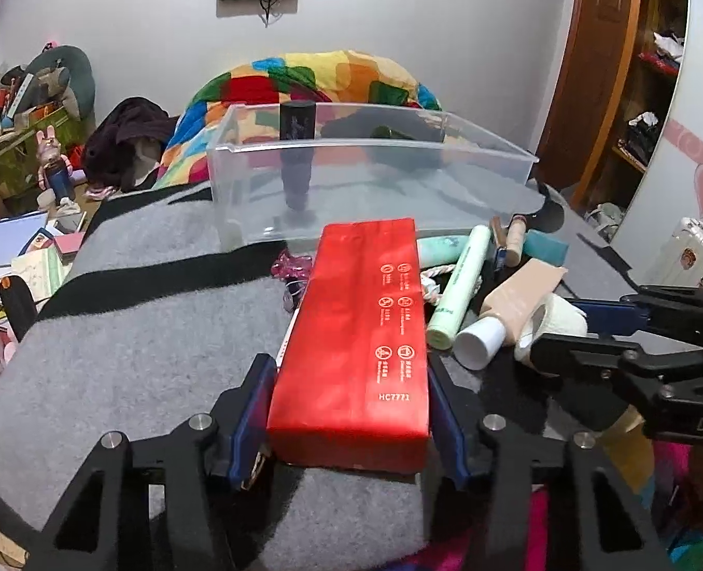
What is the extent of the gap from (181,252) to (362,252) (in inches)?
5.24

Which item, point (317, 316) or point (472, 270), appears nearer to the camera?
point (317, 316)

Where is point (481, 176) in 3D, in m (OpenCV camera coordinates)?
(0.102, -0.085, 0.225)

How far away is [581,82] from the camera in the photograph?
4.637ft

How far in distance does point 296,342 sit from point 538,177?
2.57 metres

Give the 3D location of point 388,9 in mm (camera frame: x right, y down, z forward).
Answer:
(208, -1510, 1247)

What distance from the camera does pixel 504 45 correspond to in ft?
4.86

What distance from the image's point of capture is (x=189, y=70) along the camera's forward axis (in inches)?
48.72

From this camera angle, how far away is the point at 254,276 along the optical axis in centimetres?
19.1

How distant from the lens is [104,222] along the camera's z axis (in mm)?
231

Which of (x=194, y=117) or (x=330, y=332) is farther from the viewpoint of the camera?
(x=194, y=117)

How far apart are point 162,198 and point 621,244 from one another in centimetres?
160.9

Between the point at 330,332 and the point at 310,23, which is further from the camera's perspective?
the point at 310,23

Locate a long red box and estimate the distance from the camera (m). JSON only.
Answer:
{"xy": [356, 339], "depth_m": 0.120}

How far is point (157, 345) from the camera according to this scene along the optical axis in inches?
5.63

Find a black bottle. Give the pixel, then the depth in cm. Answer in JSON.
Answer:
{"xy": [296, 153], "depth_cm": 17.8}

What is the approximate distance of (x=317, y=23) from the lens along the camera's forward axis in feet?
4.09

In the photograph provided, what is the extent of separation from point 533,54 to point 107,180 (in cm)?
256.1

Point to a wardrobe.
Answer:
(659,75)

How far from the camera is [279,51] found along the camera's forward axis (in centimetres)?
132.2

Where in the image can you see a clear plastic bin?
(374, 179)
